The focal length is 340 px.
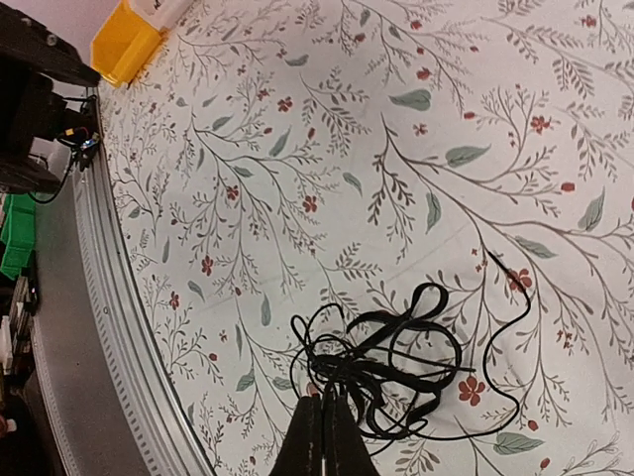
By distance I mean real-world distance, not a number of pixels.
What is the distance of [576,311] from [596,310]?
0.015 m

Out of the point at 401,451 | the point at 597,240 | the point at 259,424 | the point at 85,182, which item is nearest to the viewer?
the point at 597,240

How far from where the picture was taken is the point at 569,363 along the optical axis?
0.514 feet

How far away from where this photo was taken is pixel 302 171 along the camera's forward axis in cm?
27.5

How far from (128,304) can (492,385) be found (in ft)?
1.326

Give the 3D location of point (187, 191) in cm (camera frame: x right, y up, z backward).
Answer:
(-14.2, 4.8, -34.7)

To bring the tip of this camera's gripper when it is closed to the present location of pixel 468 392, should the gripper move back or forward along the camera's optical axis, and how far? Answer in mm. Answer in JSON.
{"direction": "forward", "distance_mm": 92}

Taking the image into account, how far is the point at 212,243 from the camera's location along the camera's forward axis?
0.314m

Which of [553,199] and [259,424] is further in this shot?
[259,424]

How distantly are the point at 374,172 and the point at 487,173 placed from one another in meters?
0.082

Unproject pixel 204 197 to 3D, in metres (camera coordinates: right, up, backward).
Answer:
(-0.116, 0.039, -0.330)

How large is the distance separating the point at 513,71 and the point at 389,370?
0.228m

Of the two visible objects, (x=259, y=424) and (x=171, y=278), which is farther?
(x=171, y=278)

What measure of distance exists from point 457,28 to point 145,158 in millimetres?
400

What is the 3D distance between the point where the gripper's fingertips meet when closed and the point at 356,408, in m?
0.147

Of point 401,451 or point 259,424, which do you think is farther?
point 259,424

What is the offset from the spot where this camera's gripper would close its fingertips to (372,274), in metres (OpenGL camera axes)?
(0.036, 0.026, -0.138)

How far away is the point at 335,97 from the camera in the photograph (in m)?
0.271

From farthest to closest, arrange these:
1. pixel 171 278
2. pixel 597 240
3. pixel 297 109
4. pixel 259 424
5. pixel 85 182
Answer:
pixel 85 182
pixel 171 278
pixel 297 109
pixel 259 424
pixel 597 240

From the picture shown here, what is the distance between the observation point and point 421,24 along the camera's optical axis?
0.790 ft

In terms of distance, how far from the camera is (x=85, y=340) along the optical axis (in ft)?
1.428

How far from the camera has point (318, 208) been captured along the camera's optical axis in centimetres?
26.1

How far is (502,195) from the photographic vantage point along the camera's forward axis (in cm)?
19.5

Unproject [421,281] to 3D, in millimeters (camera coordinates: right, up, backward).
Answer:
(68, -30, -214)

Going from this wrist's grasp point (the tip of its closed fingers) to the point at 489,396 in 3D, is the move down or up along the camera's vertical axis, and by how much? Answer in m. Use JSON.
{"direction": "down", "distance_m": 0.049}

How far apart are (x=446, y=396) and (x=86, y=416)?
0.562 m

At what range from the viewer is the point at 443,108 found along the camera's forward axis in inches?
8.78
